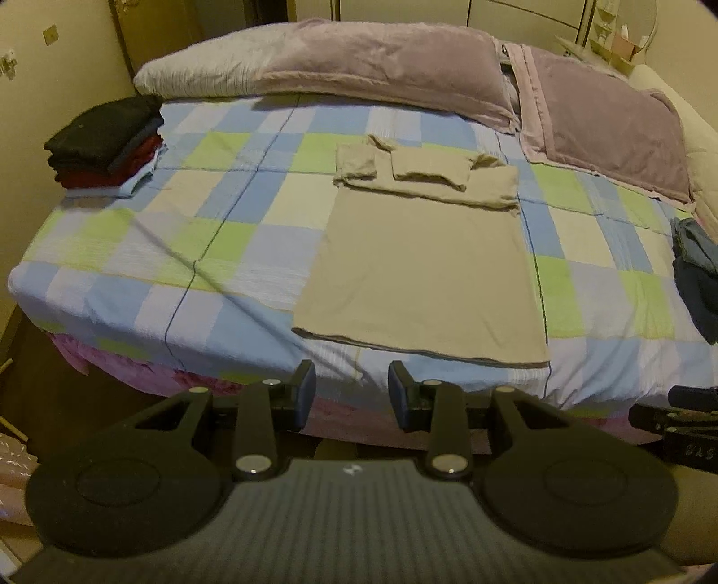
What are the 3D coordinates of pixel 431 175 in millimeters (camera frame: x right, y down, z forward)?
(146, -225, 640)

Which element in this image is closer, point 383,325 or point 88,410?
point 383,325

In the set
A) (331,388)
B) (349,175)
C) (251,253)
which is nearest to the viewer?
(331,388)

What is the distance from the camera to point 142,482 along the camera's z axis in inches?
1.80

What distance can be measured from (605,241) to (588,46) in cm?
200.2

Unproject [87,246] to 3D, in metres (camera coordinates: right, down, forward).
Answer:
(-0.585, -0.085, 0.535)

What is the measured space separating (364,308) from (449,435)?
39.4cm

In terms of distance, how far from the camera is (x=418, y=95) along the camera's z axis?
79.7cm

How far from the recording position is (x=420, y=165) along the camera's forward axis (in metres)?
0.659

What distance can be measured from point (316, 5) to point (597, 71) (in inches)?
73.78

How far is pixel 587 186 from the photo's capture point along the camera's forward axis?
679 millimetres

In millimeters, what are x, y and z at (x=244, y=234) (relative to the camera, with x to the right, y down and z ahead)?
(-202, -92, 561)

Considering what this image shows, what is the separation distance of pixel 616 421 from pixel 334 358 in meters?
0.527

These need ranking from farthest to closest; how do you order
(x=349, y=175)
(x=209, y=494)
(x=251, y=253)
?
1. (x=349, y=175)
2. (x=251, y=253)
3. (x=209, y=494)

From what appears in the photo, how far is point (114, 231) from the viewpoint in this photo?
1.840ft

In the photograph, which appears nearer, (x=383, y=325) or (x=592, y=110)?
(x=383, y=325)

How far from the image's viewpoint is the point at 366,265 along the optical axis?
0.504m

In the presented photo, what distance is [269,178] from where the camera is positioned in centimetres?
66.0

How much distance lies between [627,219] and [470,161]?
1.444ft

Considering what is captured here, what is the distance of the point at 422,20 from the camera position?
5.550 ft

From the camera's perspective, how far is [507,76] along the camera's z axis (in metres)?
0.811

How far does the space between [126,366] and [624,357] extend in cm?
91.3
